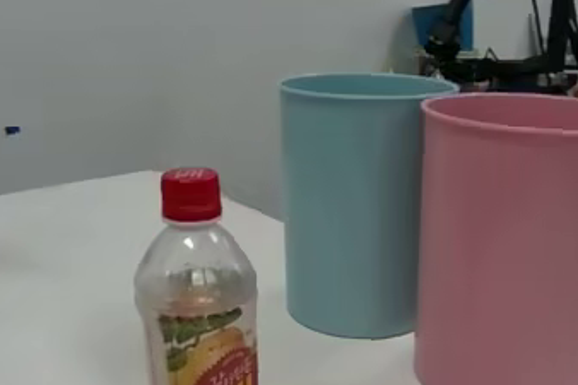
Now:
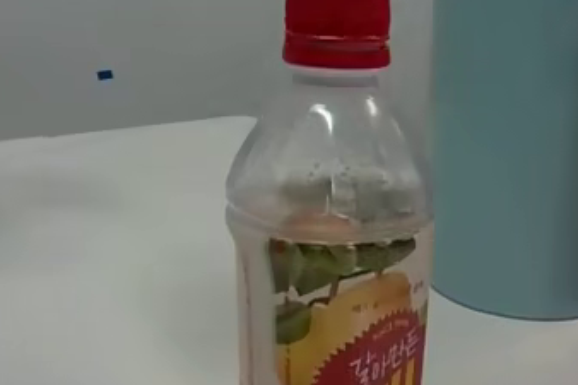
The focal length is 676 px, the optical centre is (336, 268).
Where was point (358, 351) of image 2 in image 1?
[214, 372]
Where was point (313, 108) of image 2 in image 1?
[180, 241]
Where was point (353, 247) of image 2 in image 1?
[205, 316]
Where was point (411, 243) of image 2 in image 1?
[238, 311]
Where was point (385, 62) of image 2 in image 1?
[219, 213]
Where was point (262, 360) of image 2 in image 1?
[161, 381]
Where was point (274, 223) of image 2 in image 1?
[162, 306]
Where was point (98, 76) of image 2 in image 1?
[6, 130]
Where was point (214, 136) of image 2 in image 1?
[121, 194]
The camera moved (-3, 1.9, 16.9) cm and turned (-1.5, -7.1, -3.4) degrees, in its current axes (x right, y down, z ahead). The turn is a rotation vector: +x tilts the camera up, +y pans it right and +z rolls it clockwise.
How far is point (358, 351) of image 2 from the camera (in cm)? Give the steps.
Match in image 1: (214, 372)
Lens distortion: small
Without the rotation = (214, 372) rotated by (1.5, 7.1, 3.4) degrees = (294, 348)
Disparity in x = 294 - 358 = -64 px
Pixels from centre = 294 - 336 = -42 px
Depth = (focal length * move right - pixels from centre * move ahead) / disparity = (676 * (-3) - (-42) * 16.9) / (-64) = (-2028 - (-709.8)) / (-64) = -1318.2 / (-64) = 20.6 cm
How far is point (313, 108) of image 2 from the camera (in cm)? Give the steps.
Match in image 1: (180, 241)
Lens distortion: small
Without the rotation = (180, 241) rotated by (1.5, 7.1, 3.4) degrees = (268, 217)
Disparity in y = 217 - 108 = 109 px
Pixels from centre = 217 - 268 = -51 px
Depth = (focal length * move down - pixels from centre * move ahead) / disparity = (676 * 1.9 - (-51) * 16.9) / 109 = (1284.4 - (-861.9)) / 109 = 2146.3 / 109 = 19.7 cm
